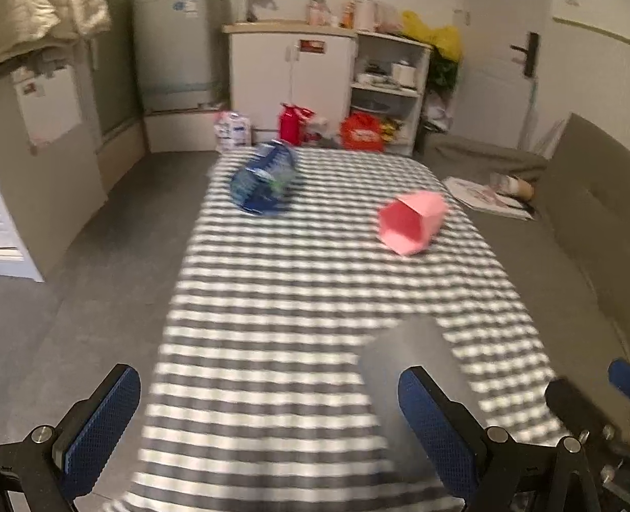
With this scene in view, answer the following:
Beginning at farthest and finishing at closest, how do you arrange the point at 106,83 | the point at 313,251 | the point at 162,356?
the point at 106,83, the point at 313,251, the point at 162,356

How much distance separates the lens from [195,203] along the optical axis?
133.6cm

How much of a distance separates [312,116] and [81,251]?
1.399 meters

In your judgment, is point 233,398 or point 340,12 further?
point 340,12

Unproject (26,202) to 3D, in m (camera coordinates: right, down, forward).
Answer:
(-0.999, -0.217, 0.749)

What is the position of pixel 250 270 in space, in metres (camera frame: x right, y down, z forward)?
(-0.067, 0.015, 0.322)

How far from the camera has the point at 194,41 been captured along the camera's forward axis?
4.488 feet

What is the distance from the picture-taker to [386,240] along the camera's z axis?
0.381m

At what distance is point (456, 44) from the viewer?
160.4 cm

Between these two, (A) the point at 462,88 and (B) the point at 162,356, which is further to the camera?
(A) the point at 462,88

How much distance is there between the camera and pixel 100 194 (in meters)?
1.262

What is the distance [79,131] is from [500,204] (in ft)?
5.680

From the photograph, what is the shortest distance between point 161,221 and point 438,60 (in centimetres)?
194.4

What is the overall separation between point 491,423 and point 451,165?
1036 millimetres

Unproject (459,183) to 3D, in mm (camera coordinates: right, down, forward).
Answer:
(537, -268, 1048)

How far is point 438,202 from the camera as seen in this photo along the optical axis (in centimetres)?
38.2

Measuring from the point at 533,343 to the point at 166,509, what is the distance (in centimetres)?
37.7

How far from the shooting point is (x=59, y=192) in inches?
37.14

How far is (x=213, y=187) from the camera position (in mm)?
443

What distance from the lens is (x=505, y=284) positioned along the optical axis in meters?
0.352

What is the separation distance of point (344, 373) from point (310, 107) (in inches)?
72.51

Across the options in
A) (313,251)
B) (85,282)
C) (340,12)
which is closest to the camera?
(313,251)

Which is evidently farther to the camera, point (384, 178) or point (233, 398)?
point (384, 178)
